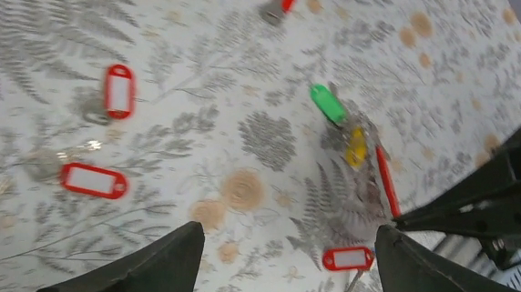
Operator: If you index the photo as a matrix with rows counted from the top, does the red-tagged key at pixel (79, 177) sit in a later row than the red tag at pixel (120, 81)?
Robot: yes
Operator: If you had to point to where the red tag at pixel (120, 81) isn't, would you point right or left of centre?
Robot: right
